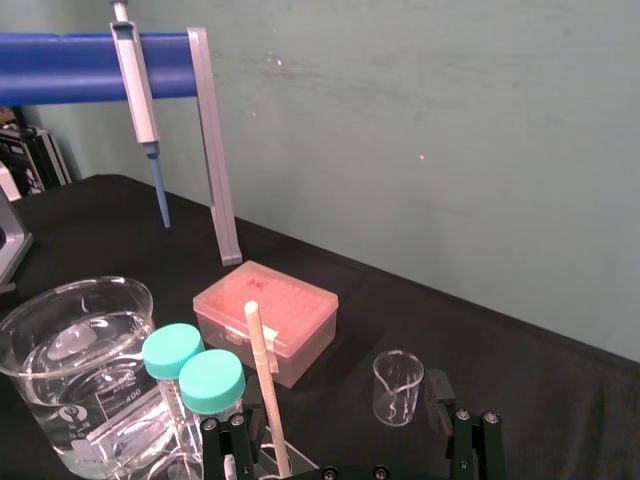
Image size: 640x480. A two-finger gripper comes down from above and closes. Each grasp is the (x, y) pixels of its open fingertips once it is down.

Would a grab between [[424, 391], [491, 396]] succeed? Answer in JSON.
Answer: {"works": false, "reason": "finger_hits_object"}

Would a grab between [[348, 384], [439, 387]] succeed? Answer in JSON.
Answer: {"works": true}

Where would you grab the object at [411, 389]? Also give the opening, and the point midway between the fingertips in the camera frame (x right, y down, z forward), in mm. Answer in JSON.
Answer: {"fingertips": [[358, 384], [432, 400]], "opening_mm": 61, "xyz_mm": [58, 121, 323]}

